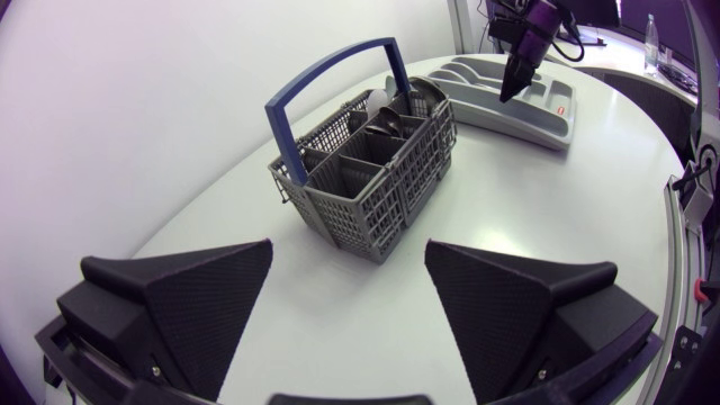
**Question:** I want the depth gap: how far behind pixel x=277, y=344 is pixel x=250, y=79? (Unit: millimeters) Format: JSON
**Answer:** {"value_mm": 331}

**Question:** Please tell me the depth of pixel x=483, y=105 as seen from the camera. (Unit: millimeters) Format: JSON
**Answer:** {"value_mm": 462}

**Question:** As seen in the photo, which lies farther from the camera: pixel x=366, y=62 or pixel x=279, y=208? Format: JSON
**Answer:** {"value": "pixel x=366, y=62"}

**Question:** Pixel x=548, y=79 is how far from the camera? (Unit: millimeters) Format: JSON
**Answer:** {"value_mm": 435}

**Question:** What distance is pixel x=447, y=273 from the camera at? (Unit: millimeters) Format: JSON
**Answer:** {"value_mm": 87}

